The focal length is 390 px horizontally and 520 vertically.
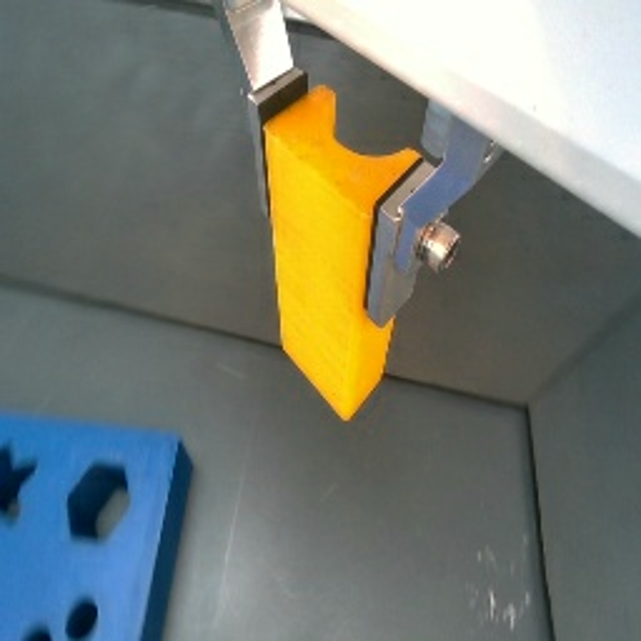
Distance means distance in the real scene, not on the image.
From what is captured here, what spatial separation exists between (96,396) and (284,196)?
29.7 centimetres

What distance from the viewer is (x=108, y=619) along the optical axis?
0.786 feet

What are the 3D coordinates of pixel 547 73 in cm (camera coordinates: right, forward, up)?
(3.9, 6.4, 3.1)

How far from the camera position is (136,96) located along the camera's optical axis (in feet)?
1.134

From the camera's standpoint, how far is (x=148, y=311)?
38.4 cm

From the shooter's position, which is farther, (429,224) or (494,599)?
(494,599)

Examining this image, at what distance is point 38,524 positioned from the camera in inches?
10.22

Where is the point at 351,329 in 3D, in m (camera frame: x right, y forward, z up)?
(0.014, 0.145, -0.002)

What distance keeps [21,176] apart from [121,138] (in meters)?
0.107

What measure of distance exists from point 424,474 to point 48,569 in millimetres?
283

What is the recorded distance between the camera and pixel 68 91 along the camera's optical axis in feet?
1.150

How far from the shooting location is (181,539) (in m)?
0.307

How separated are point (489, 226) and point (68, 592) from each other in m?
0.371

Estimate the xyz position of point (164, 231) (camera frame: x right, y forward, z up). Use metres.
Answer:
(-0.140, 0.366, 0.063)

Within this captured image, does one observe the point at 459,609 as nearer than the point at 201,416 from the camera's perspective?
Yes

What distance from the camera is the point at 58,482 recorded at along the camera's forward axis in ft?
0.891

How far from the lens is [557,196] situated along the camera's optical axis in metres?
0.325

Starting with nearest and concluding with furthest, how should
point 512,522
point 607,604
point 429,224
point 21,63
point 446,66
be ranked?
1. point 446,66
2. point 429,224
3. point 607,604
4. point 512,522
5. point 21,63

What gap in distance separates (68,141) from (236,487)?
0.283m

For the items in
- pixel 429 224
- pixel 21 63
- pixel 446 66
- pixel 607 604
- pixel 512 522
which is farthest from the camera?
pixel 21 63

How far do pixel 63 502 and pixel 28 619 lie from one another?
0.052 m

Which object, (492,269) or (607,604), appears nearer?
(607,604)

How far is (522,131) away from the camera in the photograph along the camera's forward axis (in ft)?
0.227
